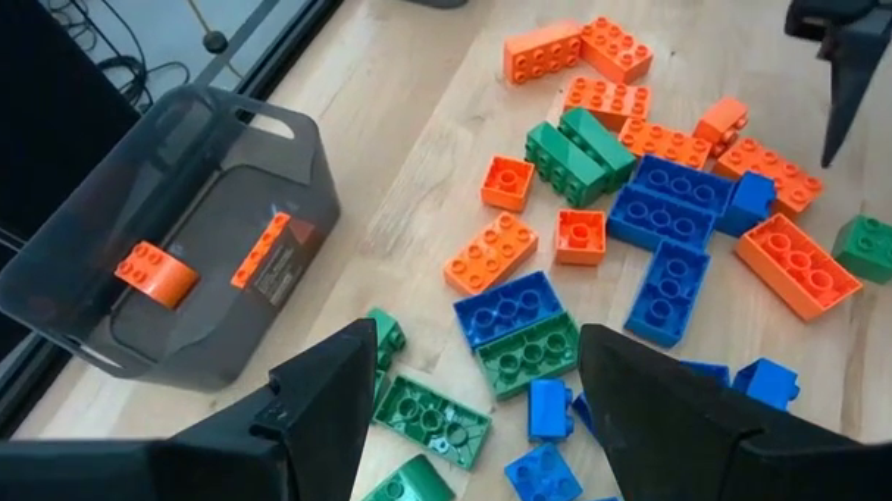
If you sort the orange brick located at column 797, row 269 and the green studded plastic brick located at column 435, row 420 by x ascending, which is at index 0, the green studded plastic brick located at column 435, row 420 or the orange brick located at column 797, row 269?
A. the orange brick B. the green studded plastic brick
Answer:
B
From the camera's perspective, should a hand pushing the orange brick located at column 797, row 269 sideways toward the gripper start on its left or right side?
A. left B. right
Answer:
B
